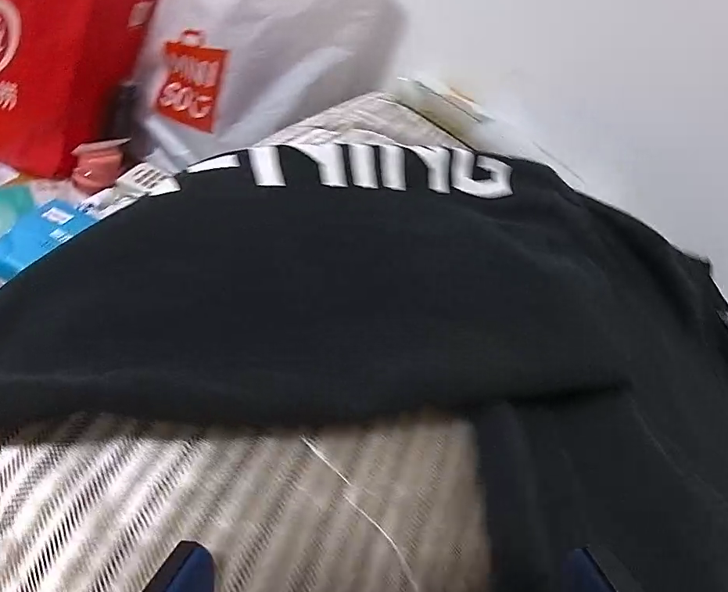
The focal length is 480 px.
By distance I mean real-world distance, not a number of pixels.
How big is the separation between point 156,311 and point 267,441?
0.194 feet

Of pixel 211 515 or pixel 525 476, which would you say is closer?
pixel 211 515

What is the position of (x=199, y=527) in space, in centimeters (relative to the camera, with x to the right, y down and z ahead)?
(-4.5, 5.9, 11.1)

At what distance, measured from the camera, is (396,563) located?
12.8 cm

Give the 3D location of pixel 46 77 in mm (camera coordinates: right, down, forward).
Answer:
(-302, -234, 361)

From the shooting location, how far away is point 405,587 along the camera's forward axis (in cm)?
12.4

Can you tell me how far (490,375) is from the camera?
0.645 feet

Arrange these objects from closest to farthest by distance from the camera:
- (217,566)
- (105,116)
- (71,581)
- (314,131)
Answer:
(71,581) → (217,566) → (314,131) → (105,116)

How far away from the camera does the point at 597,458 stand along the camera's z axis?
0.627 ft

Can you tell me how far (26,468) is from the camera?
9.9 cm

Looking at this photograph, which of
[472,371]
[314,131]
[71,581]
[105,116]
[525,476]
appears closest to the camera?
[71,581]

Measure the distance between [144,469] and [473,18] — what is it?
49.9cm

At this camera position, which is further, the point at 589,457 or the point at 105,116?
the point at 105,116

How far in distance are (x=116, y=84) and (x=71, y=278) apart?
1.220 feet

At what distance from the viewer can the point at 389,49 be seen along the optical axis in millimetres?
483

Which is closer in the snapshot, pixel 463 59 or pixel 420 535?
pixel 420 535

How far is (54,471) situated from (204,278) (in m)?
0.091

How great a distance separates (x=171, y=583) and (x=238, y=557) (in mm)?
34

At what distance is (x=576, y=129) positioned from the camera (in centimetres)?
45.5

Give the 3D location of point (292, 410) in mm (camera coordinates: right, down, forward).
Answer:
(-23, 36, 150)

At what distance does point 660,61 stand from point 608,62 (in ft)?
0.181

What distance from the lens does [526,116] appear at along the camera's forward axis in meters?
0.468

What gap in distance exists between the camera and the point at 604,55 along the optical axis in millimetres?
408
